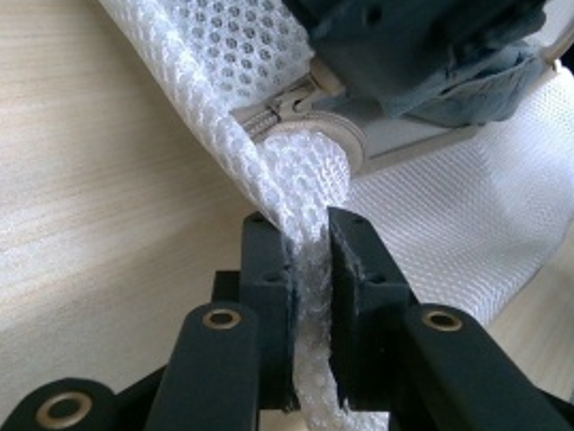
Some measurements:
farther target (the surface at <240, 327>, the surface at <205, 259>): the surface at <205, 259>
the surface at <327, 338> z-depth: 0.089 m
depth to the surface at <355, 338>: 0.076 m
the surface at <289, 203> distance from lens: 0.090 m
